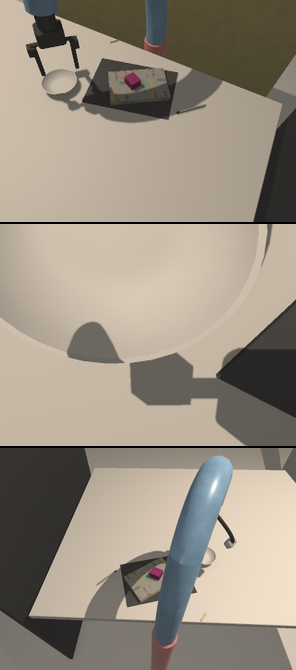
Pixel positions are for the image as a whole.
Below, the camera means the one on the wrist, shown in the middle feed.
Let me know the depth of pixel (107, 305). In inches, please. 7.9 in
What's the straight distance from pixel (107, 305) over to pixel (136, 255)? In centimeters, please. 2.7 cm
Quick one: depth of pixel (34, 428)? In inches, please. 10.6 in
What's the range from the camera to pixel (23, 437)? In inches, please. 10.9 in
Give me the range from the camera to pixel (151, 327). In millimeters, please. 198 mm
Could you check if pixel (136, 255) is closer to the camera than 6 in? No
